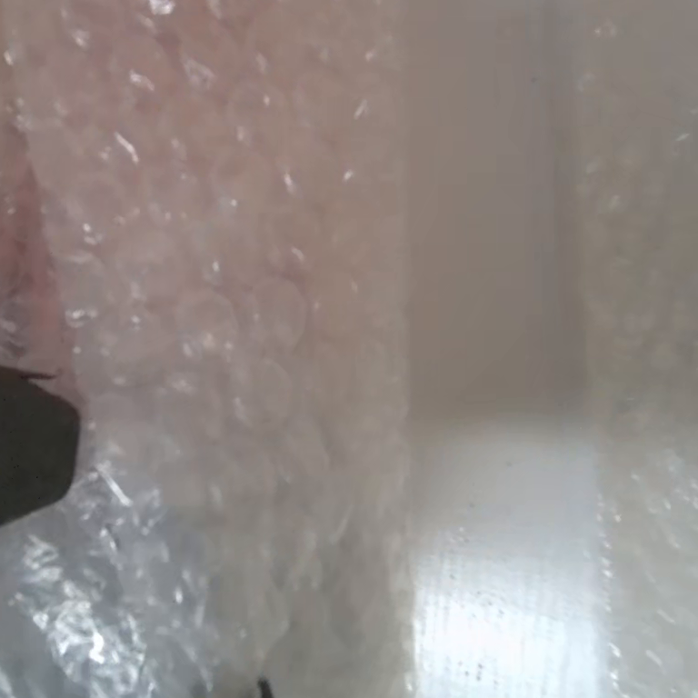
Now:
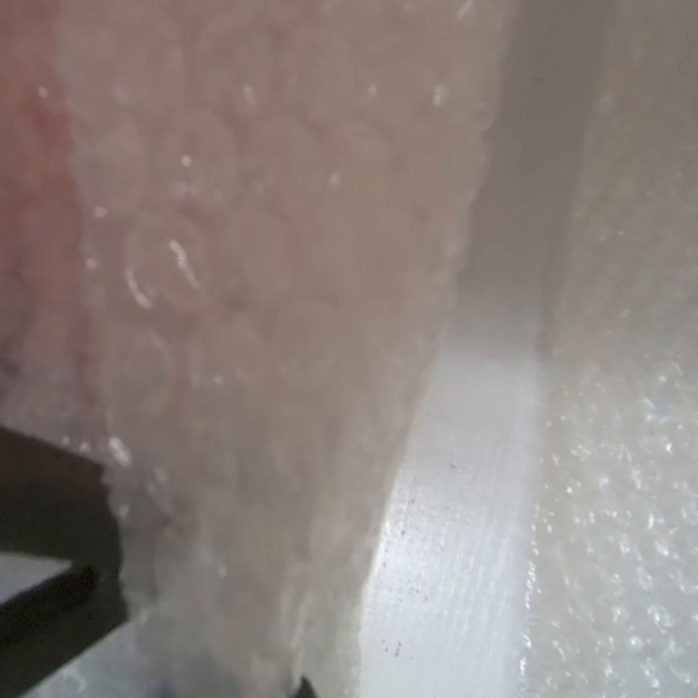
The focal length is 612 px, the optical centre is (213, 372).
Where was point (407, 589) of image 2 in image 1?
[477, 601]
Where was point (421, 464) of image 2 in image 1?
[472, 464]
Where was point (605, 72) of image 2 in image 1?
[600, 61]
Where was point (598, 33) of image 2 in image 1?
[586, 28]
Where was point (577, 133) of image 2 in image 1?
[581, 120]
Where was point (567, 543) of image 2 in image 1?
[649, 540]
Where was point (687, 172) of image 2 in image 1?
out of view
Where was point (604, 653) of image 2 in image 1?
out of view
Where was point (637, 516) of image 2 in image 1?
out of view
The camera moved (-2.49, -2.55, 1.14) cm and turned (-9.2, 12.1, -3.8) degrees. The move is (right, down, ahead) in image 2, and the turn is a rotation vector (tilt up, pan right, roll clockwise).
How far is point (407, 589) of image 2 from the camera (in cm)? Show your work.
Match in image 1: (477, 601)
Lens distortion: small, but non-square pixels can throw off triangulation
Estimated depth ≈ 18.2 cm
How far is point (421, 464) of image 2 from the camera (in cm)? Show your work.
Match in image 1: (472, 464)
Lens distortion: small
With the camera's turn undone = (472, 464) rotated by (9.2, -12.1, 3.8) degrees = (325, 374)
Disparity in x = 325 − 421 = -96 px
Pixels from centre = 325 − 213 = 112 px
Depth = (focal length × move right − pixels from centre × move ahead) / disparity = (612 × (-2.49) − 112 × 1.14) / (-96) = (-1523.88 − 127.68) / (-96) = -1651.56 / (-96) = 17.2 cm
